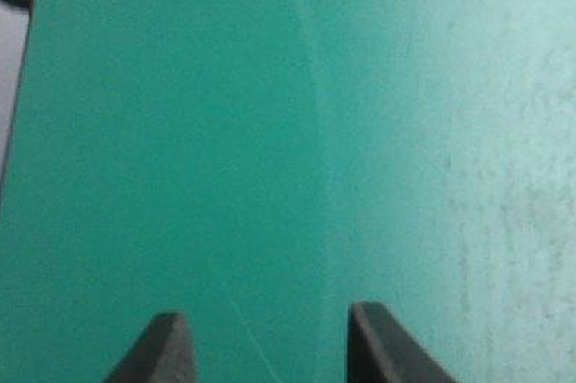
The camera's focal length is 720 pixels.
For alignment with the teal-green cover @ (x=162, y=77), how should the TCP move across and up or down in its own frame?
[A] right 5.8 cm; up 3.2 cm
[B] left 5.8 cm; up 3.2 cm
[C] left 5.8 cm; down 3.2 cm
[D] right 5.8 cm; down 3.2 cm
C

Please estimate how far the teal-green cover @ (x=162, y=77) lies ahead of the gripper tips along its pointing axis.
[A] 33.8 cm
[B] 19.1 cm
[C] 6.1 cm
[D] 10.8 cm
A

